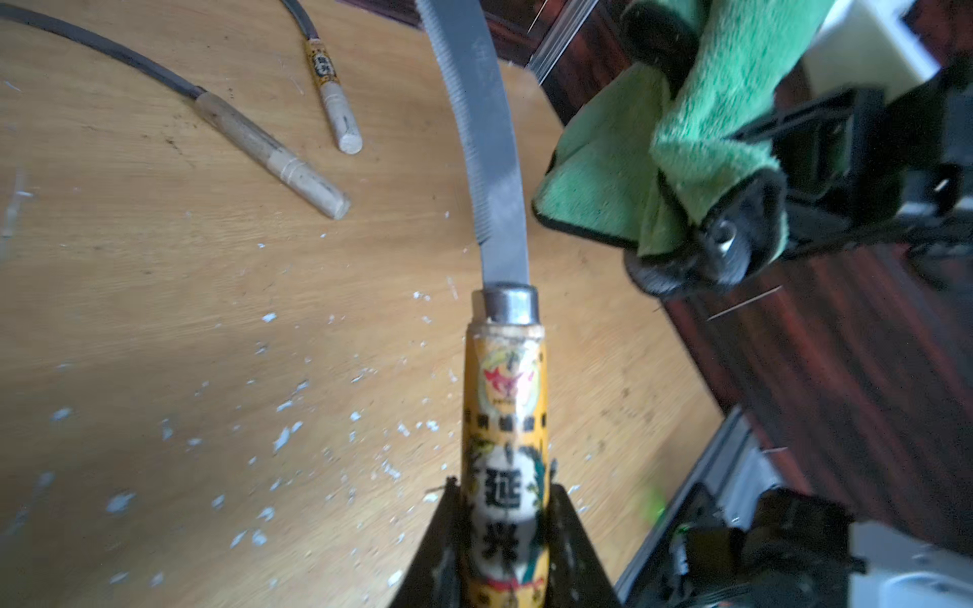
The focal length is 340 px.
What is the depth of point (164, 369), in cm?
20.7
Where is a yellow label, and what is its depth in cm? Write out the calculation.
Pixel: (504, 486)
Edge pixels: (463, 466), (549, 466)
Size in the image = 549 - 463 = 86 px
True size ≈ 1.7 cm
Distance from the camera = focal length · true size / size in the image = 340 · 1.7 / 86 = 6.7 cm
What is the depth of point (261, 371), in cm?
23.4
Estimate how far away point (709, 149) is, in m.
0.14
